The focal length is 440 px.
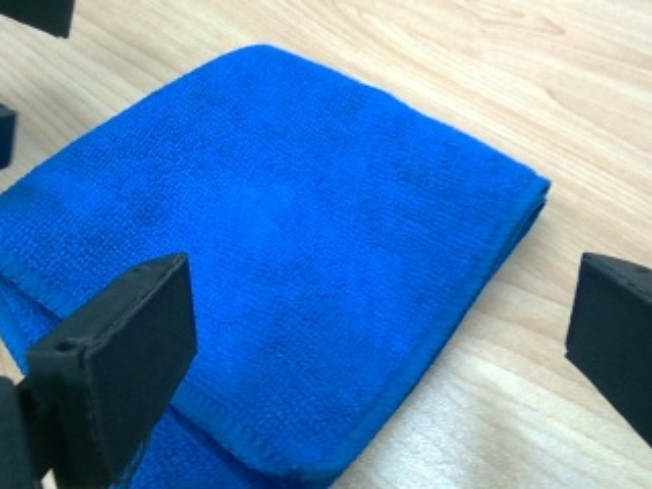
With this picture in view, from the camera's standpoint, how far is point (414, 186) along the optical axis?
0.504 feet

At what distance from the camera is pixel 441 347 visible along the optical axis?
13.1cm

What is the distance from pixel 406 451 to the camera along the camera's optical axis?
125mm

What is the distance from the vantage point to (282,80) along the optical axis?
18.4 cm

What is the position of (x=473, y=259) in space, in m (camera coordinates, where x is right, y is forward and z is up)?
(0.046, 0.136, -0.005)

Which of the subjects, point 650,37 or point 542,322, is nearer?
point 542,322

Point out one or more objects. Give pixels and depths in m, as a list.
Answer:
- cloth (269,204): 0.159 m

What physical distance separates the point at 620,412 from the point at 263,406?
0.276 ft

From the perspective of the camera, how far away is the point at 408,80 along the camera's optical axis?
0.22 meters

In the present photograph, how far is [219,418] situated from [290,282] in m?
0.05

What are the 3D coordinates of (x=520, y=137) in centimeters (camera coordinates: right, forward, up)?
(8.5, 19.0, 4.7)

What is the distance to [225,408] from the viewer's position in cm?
12.0

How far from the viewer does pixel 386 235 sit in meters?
0.15

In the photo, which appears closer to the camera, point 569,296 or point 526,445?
point 526,445

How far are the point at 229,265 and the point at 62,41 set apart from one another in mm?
209

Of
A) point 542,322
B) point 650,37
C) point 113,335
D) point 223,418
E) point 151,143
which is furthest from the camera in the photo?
point 650,37

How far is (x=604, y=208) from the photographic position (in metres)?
0.17
